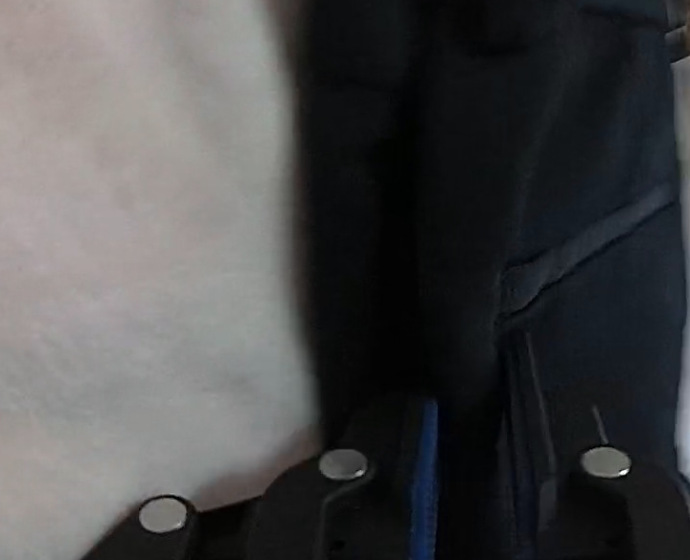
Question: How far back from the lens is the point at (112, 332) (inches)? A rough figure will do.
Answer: 3

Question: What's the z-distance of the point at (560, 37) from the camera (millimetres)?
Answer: 105

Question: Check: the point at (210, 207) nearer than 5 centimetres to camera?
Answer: no

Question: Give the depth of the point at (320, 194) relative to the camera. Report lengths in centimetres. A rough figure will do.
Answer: 10

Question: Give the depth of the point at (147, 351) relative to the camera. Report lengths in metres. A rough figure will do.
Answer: 0.08

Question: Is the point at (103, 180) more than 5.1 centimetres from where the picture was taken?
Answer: yes

